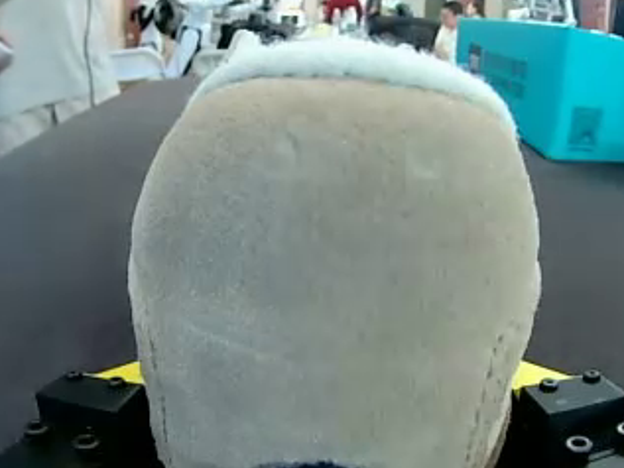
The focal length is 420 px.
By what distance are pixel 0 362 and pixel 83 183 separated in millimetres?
218

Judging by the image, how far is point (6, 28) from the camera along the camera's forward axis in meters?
0.654

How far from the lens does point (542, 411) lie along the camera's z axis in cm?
6.9

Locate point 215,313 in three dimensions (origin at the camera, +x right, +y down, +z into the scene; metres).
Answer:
(-0.014, 0.012, 0.060)

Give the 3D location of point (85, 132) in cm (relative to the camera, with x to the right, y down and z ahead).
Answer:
(-30.5, -12.9, 48.4)

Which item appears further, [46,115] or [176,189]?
[46,115]

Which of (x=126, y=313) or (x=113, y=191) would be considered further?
(x=113, y=191)

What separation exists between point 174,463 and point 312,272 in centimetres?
4.8

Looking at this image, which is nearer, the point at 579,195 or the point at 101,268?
the point at 101,268

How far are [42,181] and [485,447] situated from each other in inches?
15.96

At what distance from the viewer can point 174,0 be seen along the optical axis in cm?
276.3

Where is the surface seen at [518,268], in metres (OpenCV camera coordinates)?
(0.033, 0.006, 0.060)

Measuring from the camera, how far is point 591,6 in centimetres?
403.8

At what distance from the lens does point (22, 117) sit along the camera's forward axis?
768 millimetres

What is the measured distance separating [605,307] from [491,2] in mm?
5825

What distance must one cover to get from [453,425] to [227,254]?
45mm

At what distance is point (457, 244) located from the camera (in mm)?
56

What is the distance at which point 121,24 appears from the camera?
384.6cm

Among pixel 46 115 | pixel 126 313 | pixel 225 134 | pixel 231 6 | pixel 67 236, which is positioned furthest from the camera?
pixel 231 6

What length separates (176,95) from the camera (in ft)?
2.208

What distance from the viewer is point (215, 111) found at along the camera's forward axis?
60 mm

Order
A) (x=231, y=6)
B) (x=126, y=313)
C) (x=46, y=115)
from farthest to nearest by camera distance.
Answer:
(x=231, y=6), (x=46, y=115), (x=126, y=313)
